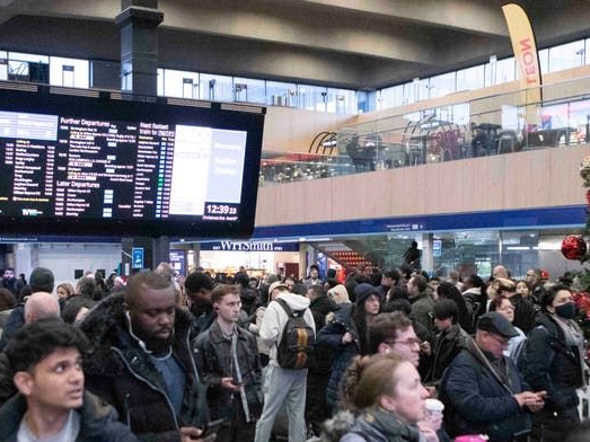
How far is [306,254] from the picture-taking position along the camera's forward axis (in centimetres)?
2442

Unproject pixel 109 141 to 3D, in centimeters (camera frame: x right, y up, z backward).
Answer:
(-217, 92, -983)

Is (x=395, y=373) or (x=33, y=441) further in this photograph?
(x=395, y=373)

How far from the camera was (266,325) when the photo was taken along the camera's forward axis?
317 inches

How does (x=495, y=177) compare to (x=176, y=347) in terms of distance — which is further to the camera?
(x=495, y=177)

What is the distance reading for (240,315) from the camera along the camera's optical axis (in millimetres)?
7182

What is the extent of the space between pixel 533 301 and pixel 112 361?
21.0 ft

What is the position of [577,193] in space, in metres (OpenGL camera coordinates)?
(5.10, 0.48, -15.93)

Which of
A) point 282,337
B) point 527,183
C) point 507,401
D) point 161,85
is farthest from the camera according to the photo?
point 161,85

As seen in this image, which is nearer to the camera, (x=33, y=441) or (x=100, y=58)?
(x=33, y=441)

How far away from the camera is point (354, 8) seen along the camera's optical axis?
20146mm

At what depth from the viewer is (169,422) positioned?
3180mm

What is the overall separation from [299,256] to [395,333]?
20911mm

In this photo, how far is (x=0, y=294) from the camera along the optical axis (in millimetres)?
7530

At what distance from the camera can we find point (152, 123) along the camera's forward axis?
10129 mm

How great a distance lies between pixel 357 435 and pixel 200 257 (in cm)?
2668

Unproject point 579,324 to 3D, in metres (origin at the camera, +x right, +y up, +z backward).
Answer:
(2.19, -0.81, -6.73)

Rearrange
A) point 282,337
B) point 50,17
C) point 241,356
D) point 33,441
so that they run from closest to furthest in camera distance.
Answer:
1. point 33,441
2. point 241,356
3. point 282,337
4. point 50,17

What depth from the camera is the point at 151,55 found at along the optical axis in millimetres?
13157

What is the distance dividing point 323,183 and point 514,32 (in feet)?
19.3

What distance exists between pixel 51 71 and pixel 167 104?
16.4 metres

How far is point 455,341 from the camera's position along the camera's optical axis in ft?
20.7

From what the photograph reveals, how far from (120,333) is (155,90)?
1010cm
